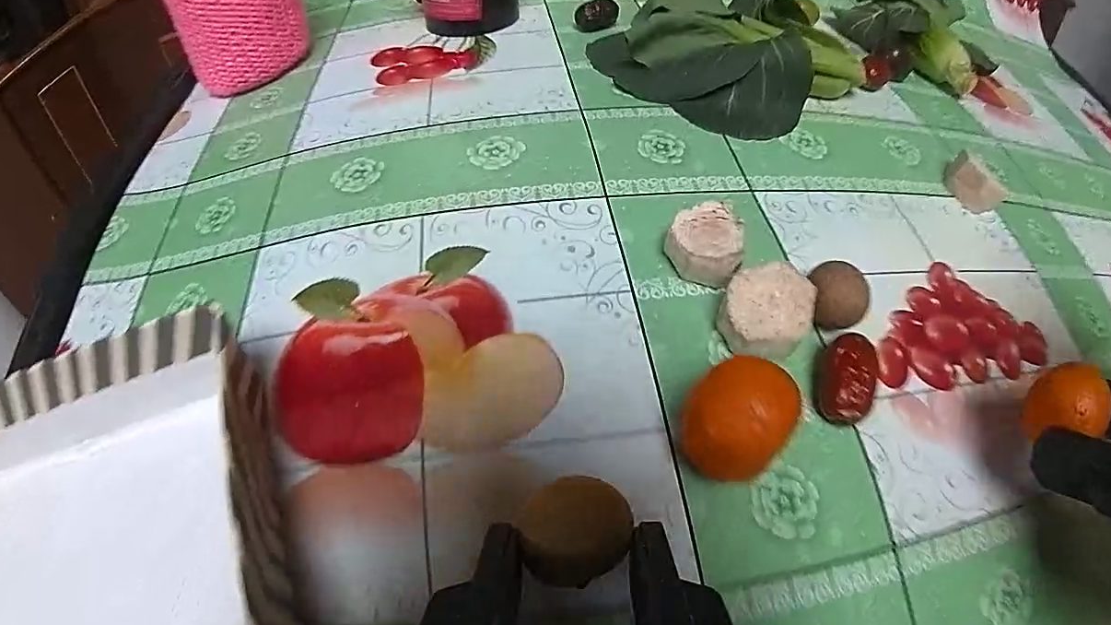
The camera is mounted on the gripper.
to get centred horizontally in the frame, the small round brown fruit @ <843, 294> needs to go left.
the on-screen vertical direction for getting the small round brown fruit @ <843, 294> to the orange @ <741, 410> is down
